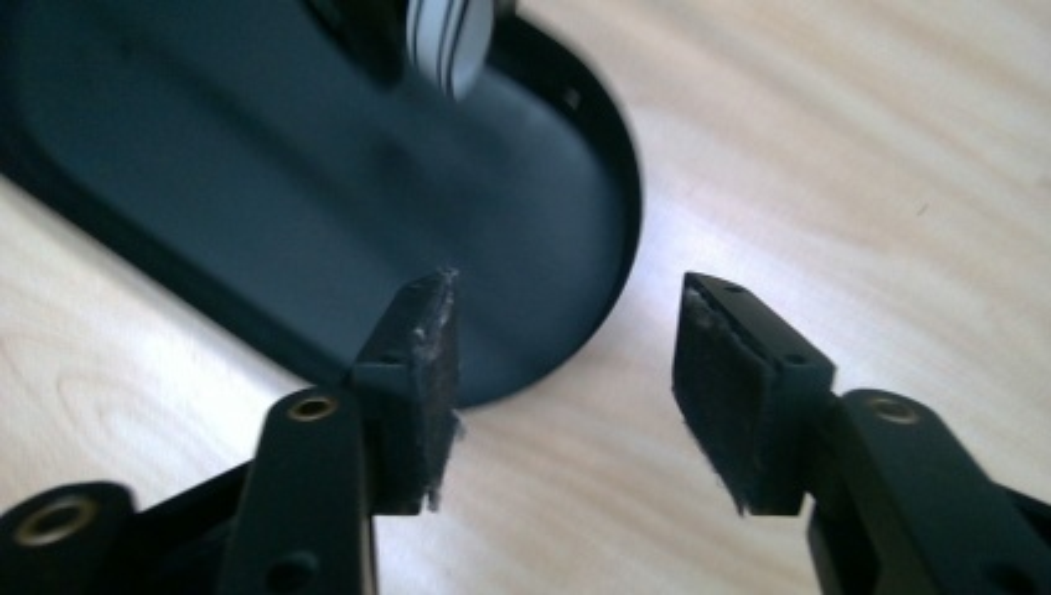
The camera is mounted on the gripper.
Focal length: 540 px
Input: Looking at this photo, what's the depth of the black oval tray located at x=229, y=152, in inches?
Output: Roughly 9 inches
